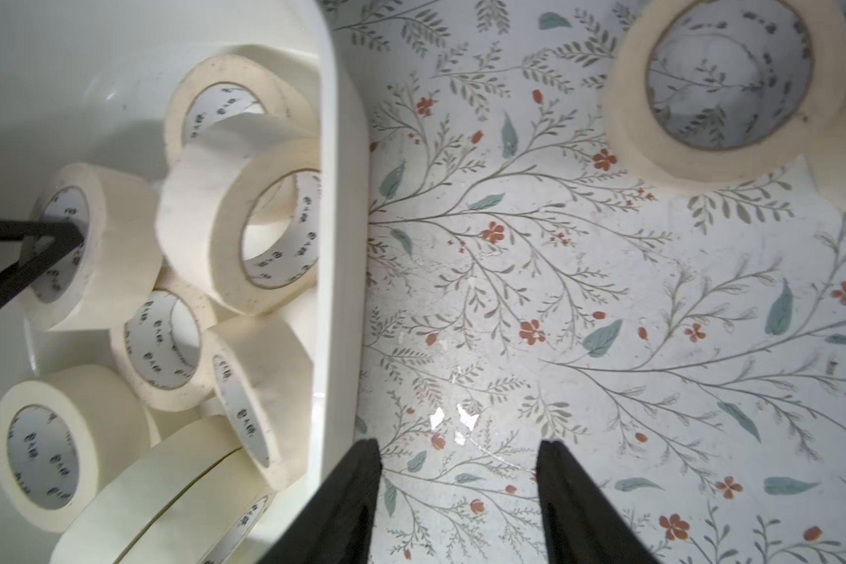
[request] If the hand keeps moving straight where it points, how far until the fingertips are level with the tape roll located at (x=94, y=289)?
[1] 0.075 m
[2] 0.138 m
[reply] [2] 0.138 m
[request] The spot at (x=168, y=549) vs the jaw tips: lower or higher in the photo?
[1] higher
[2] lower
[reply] [2] lower
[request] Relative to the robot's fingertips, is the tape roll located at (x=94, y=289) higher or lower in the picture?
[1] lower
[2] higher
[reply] [2] higher
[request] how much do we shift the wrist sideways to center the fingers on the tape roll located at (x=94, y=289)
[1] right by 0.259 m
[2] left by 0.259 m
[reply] [2] left by 0.259 m
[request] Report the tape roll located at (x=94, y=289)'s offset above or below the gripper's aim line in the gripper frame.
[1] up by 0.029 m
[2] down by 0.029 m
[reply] [2] down by 0.029 m
